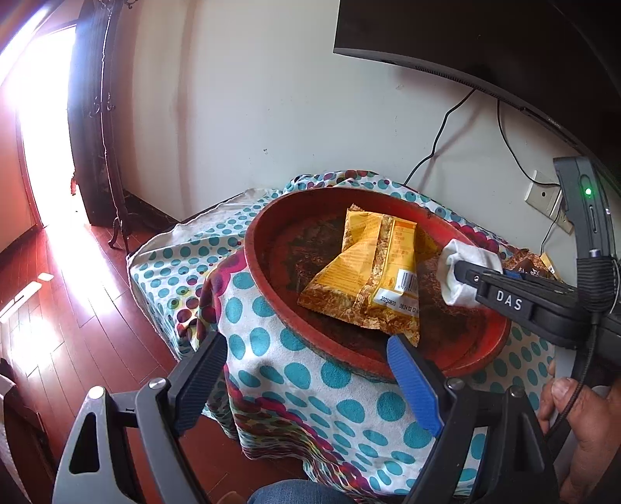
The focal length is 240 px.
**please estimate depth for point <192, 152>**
It's about 87.3 centimeters away.

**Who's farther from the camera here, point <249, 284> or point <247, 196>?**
Point <247, 196> is the farther one.

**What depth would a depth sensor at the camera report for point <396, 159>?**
Point <396, 159> sits about 50.8 centimeters away.

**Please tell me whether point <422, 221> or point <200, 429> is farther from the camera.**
Point <200, 429> is further away.

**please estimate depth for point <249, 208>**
It's about 66.7 centimeters away.

